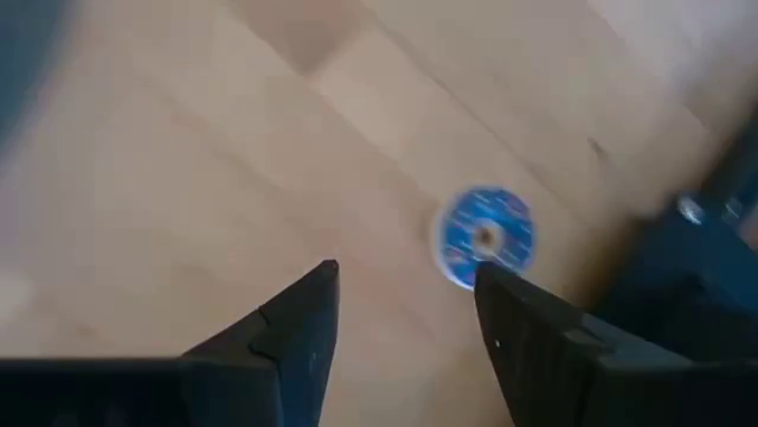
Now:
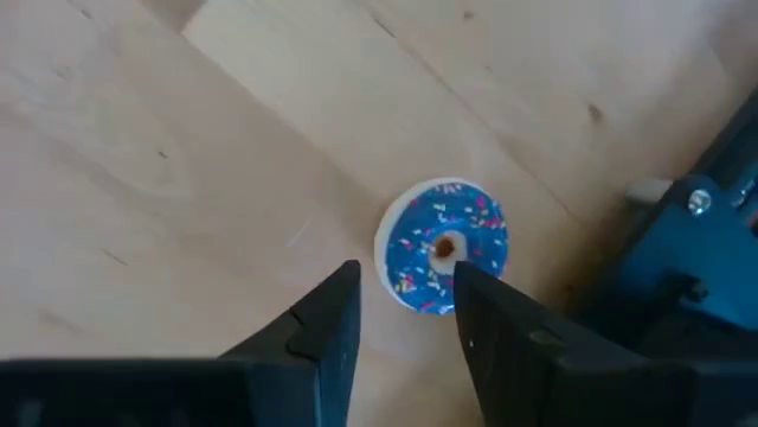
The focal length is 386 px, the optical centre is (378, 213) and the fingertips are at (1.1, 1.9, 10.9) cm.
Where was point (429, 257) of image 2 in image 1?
[474, 242]
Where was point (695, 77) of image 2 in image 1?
[677, 127]
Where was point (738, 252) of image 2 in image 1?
[735, 257]
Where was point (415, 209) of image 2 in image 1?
[462, 206]
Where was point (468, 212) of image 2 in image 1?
[504, 209]
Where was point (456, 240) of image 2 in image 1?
[495, 231]
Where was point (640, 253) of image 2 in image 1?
[647, 255]
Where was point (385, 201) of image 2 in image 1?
[439, 200]
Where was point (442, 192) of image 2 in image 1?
[483, 195]
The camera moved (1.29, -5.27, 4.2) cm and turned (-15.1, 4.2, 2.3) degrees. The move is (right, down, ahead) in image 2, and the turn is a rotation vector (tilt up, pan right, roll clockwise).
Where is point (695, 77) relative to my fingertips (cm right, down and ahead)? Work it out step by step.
In image 1: (677, 127)
Lens distortion: small
Without the rotation = (677, 127) rotated by (15.1, -4.2, -2.3) degrees = (655, 6)
Parallax in y = 6 - 77 = -71 px
Pixels from centre = 6 - 213 = -207 px
Depth = (focal length · move down - pixels from centre · move ahead) / parallax = (386 · (-5.27) - (-207) · 4.2) / (-71) = (-2034.22 - (-869.4)) / (-71) = -1164.82 / (-71) = 16.4 cm
Right of the camera ≈ 13.7 cm
Down from the camera ≈ -5.8 cm
From the fingertips = (right, down, depth) - fingertips = (13.7, -5.8, 16.4) - (1.1, 1.9, 10.9) = (12.6, -7.7, 5.5) cm
If I closed now, would that point be between the fingertips? no
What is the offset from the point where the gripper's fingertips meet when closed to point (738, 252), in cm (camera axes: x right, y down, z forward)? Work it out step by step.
In image 1: (735, 257)
Lens distortion: small
Without the rotation = (735, 257) rotated by (15.1, -4.2, -2.3) degrees = (688, 142)
Parallax in y = 142 - 252 = -110 px
Pixels from centre = 142 - 213 = -71 px
Depth = (focal length · move down - pixels from centre · move ahead) / parallax = (386 · (-5.27) - (-71) · 4.2) / (-110) = (-2034.22 - (-298.2)) / (-110) = -1736.02 / (-110) = 15.8 cm
Right of the camera ≈ 15.0 cm
Down from the camera ≈ 1.6 cm
From the fingertips = (right, down, depth) - fingertips = (15.0, 1.6, 15.8) - (1.1, 1.9, 10.9) = (13.9, -0.3, 4.9) cm
If I closed now, would that point be between the fingertips? no
